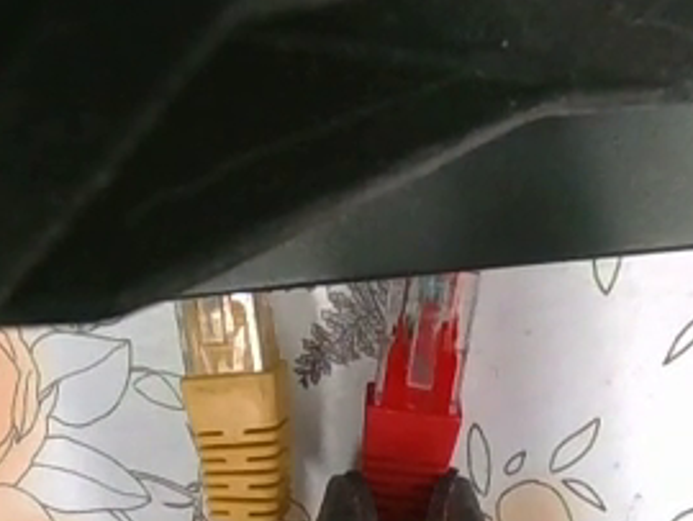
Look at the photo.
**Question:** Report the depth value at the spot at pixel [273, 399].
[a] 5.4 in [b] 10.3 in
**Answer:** [a]

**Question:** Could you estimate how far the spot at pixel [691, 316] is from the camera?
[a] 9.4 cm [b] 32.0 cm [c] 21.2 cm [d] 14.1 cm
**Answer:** [d]

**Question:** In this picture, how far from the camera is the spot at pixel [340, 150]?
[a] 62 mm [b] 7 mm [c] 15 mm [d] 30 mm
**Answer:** [a]

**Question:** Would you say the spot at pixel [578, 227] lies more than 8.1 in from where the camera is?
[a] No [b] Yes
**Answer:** [a]

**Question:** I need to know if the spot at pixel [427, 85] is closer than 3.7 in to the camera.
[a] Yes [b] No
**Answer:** [a]

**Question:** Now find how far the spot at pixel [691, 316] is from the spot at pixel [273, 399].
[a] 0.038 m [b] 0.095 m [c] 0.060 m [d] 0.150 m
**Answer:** [c]

